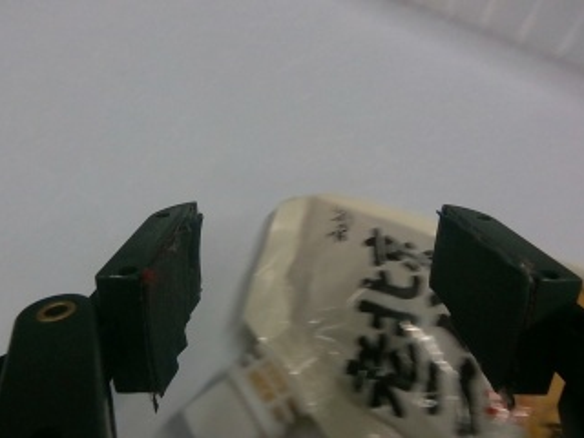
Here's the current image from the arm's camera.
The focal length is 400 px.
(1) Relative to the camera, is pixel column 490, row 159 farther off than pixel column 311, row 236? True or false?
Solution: true
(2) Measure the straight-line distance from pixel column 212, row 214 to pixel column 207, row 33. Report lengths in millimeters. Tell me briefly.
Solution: Around 140 mm.
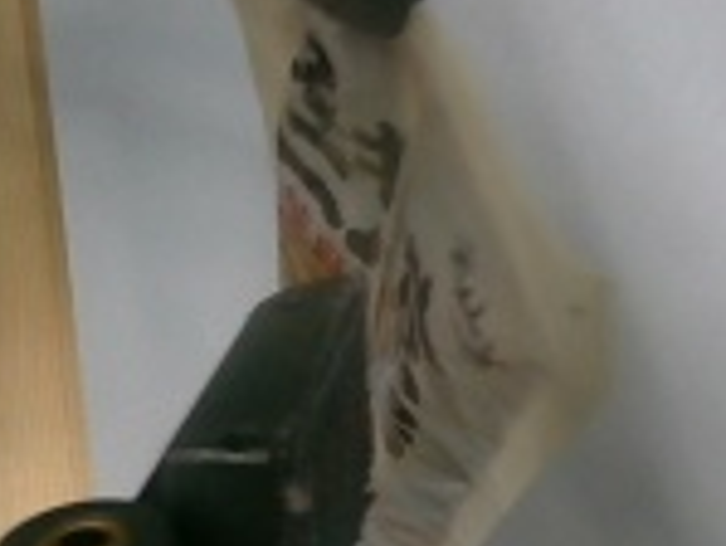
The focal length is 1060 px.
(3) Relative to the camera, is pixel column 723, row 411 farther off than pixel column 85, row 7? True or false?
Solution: false
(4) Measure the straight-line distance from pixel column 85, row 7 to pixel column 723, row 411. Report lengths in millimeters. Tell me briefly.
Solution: Around 270 mm.
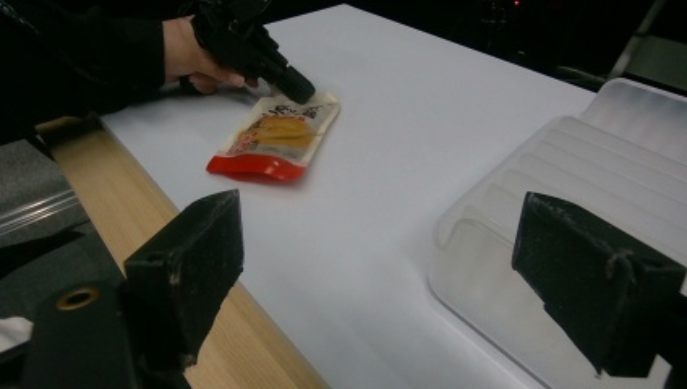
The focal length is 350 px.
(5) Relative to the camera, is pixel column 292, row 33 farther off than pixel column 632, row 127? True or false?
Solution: true
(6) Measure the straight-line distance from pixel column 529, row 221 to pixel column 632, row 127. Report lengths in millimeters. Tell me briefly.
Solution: Around 287 mm.
